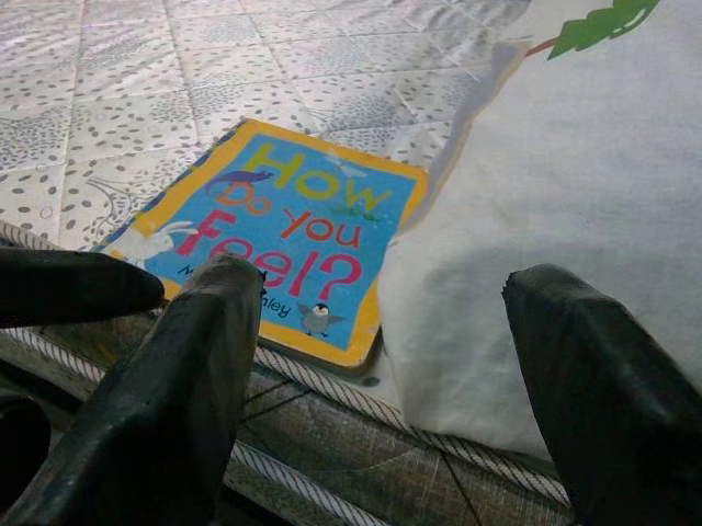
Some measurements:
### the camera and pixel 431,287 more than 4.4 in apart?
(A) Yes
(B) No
A

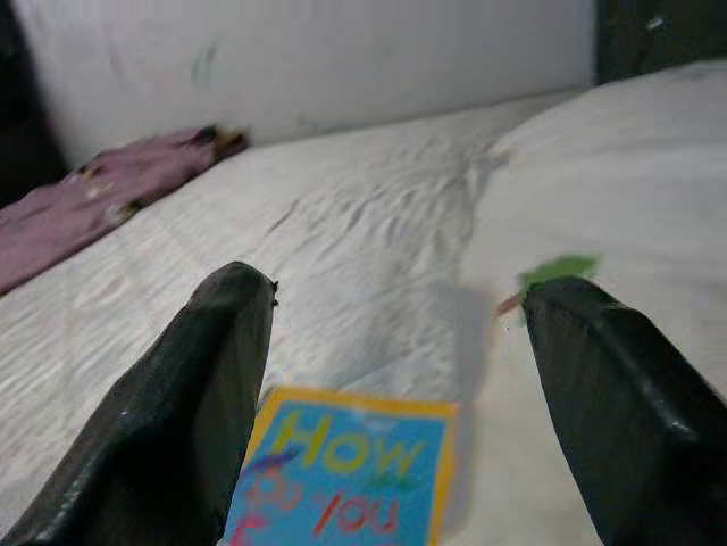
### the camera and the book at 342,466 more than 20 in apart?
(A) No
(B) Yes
A

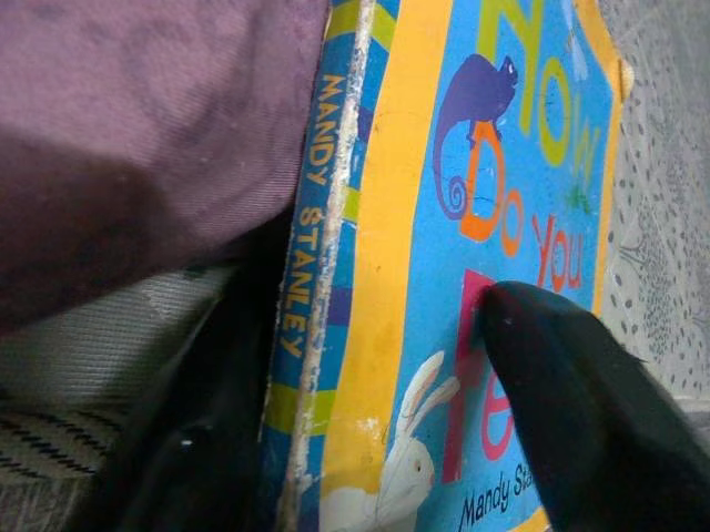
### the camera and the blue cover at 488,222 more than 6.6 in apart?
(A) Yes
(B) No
B

